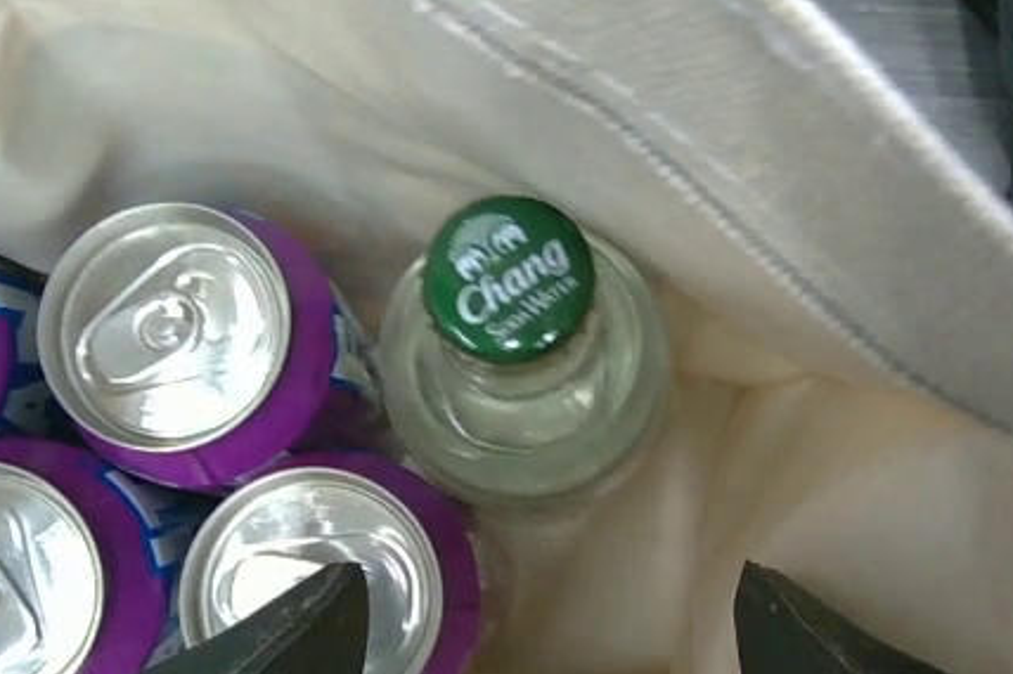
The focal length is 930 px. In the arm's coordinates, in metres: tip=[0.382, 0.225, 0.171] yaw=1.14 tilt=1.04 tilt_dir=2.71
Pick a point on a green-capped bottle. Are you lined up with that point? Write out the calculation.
Green-capped bottle: pixel (512, 289)
Going straight down, the gripper lands at: (561, 610)
Error right in the image ≈ -0.005 m
Error up in the image ≈ 0.044 m
Image right, in the arm's axes = (cos(yaw), sin(yaw)) = (cos(1.14), sin(1.14)) = (0.418, 0.909)
Image up, in the arm's axes = (-sin(yaw), cos(yaw)) = (-0.909, 0.418)
Move = error right × image right + error up × image up = -0.005 × (0.418, 0.909) + 0.044 × (-0.909, 0.418) = (-0.042, 0.014) m
New position = tip + move = (0.382, 0.225) + (-0.042, 0.014) = (0.340, 0.239) m
Length of the move = √((-0.042)² + 0.014²) = 0.044 m
Lined up (within 0.02 m)? 0.044 ≥ 0.02, so no
